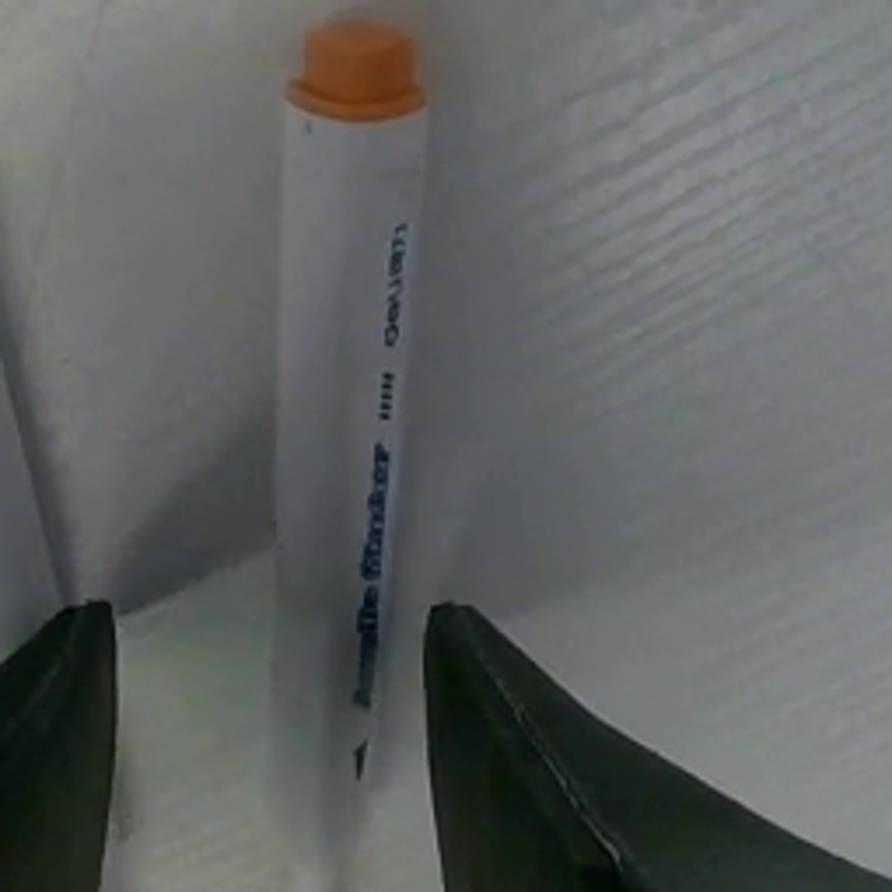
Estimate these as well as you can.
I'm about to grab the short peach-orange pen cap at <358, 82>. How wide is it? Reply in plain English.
I'd say 0.4 inches.
